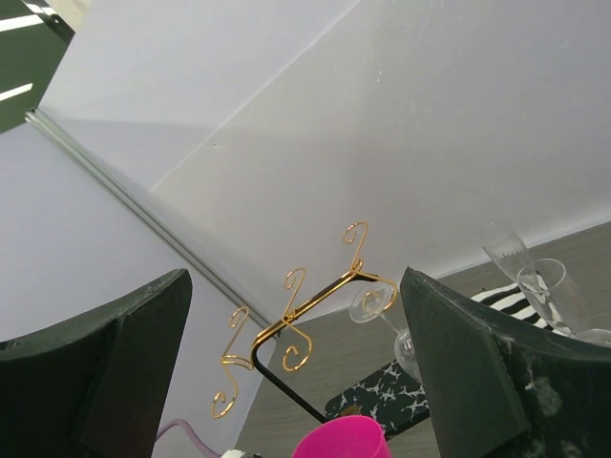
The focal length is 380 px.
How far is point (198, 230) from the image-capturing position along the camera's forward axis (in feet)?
3.530

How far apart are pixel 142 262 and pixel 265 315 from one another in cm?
42.5

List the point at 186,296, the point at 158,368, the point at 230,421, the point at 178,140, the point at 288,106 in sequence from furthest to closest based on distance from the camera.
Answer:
the point at 230,421 > the point at 178,140 > the point at 288,106 > the point at 186,296 > the point at 158,368

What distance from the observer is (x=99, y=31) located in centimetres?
77.7

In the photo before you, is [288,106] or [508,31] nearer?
[508,31]

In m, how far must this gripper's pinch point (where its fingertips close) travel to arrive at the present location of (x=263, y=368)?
0.583

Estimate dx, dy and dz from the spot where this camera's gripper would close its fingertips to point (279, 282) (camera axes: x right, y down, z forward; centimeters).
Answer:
(-6.1, 12.9, 96.6)

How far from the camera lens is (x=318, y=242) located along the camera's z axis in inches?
38.15

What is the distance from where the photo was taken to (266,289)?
1153 millimetres

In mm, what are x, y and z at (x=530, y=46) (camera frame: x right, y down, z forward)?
(358, -291, 577)

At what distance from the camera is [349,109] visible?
2.381 feet

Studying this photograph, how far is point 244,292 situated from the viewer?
3.914 feet

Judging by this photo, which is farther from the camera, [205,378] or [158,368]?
[205,378]

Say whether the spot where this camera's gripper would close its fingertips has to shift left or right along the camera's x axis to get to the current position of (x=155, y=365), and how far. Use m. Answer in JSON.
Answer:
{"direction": "left", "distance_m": 0.042}

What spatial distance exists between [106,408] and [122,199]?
3.499ft

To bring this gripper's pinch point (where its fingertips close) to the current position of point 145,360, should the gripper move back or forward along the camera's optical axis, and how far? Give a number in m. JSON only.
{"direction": "back", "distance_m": 0.043}

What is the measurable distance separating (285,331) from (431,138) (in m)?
0.756

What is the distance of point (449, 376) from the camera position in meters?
0.104

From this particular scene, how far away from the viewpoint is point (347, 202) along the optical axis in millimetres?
864

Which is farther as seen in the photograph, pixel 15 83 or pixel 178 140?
pixel 15 83

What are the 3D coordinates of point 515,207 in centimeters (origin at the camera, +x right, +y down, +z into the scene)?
(43.2, -5.2, 74.9)

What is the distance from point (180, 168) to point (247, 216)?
0.678 feet

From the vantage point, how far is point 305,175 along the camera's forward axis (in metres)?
0.852

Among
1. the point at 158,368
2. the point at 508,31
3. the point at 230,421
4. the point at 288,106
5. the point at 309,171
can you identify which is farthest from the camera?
the point at 230,421

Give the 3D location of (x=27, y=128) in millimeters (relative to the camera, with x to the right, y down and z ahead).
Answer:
(-704, -271, 954)

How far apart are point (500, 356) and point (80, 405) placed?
87mm

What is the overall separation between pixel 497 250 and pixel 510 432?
21.18 inches
